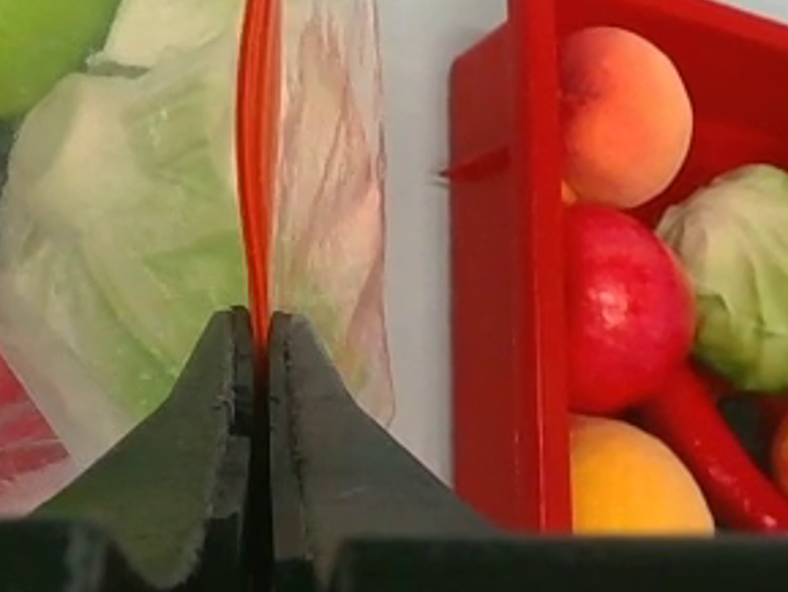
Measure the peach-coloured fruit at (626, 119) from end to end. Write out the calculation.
True span ≈ 6.8 cm
Edges: (623, 32), (630, 206)
Span in the image = √((630 − 623)² + (206 − 32)²) = 174 px
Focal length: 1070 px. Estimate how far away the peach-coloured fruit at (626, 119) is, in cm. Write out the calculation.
Depth = focal length × true span ÷ span in the image = 1070 × 6.8 ÷ 174 = 41.8 cm
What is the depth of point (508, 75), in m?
0.40
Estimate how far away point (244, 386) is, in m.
0.12
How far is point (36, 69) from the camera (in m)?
0.23
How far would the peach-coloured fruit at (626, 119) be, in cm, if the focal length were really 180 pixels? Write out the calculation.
Depth = focal length × true span ÷ span in the image = 180 × 6.8 ÷ 174 = 7.0 cm
